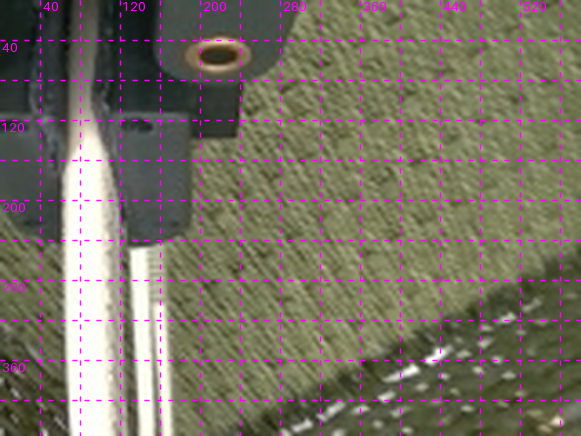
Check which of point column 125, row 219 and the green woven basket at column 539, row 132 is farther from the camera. The green woven basket at column 539, row 132
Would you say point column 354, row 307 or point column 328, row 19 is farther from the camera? Point column 354, row 307
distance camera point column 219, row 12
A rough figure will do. 3 inches
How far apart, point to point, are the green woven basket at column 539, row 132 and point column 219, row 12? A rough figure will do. 10 inches
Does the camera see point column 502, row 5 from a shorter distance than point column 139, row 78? Nope
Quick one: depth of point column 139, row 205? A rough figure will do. 4 inches
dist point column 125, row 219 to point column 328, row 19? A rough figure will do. 6 inches
